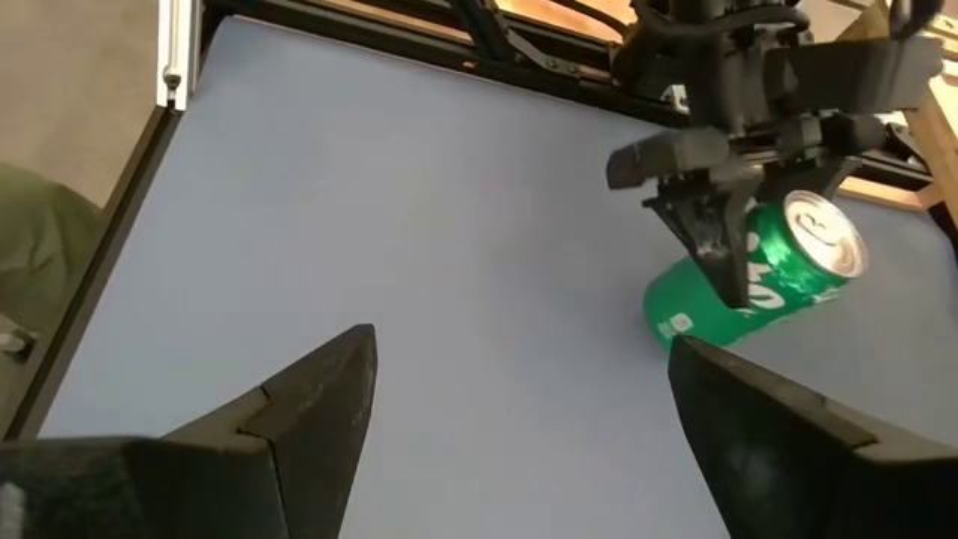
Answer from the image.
The fingertips would draw even with the green can near x=782, y=267 after a forward move of 143 mm.
With respect to the gripper tips, the lateral displacement of the green can near x=782, y=267 is 146 mm right.
